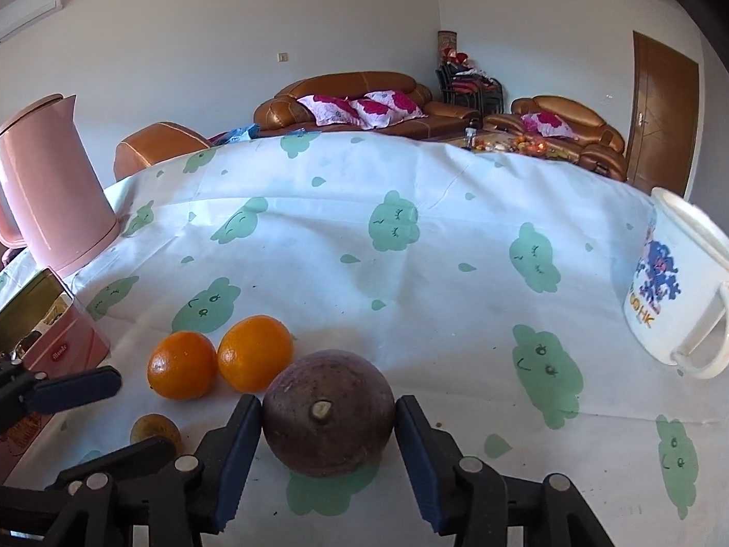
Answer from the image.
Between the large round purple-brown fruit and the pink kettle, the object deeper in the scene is the pink kettle.
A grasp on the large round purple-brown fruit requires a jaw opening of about 0.047 m.
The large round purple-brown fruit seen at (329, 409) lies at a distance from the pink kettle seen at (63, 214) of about 0.393 m.
